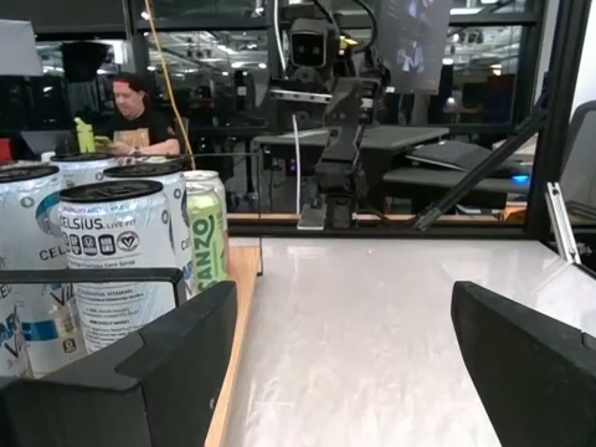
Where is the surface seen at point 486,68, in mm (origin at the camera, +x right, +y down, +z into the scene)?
(1622, -1333, 3424)

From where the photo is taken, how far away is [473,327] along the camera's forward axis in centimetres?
9.3

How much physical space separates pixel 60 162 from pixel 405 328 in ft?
1.272

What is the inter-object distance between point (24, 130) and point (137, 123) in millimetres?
780

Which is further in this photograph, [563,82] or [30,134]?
[30,134]

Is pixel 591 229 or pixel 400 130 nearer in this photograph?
pixel 591 229

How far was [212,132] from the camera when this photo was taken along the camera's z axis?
2.840 metres

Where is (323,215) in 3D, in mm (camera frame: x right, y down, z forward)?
(53, -17, 838)

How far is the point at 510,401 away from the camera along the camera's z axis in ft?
0.260

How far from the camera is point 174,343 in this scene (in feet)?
0.229

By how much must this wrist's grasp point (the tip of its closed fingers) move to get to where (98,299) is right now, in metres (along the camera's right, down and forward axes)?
(-0.121, 0.021, 0.110)

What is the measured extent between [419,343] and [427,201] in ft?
2.103

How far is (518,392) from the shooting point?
0.252ft

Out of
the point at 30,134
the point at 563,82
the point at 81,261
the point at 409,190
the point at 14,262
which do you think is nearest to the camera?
the point at 81,261

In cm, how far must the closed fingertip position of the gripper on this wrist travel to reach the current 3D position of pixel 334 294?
43.5

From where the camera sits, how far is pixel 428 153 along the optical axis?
3.728 ft

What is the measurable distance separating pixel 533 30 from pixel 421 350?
3.758 meters

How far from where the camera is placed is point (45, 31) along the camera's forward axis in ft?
10.978

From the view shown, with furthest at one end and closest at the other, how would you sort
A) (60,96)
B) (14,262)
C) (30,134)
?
(60,96) > (30,134) > (14,262)

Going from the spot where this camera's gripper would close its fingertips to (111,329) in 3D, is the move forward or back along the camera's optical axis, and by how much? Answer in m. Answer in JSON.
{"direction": "forward", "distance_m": 0.115}

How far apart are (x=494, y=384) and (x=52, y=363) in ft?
1.096

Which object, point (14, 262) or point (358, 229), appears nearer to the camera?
point (14, 262)

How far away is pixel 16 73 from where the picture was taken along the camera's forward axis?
3.020m

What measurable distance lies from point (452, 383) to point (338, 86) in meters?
0.336

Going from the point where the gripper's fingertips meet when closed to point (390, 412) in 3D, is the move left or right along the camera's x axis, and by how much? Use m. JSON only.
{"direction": "right", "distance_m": 0.065}

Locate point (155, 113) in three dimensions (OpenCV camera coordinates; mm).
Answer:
(-832, -643, 2368)

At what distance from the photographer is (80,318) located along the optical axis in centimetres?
23.5
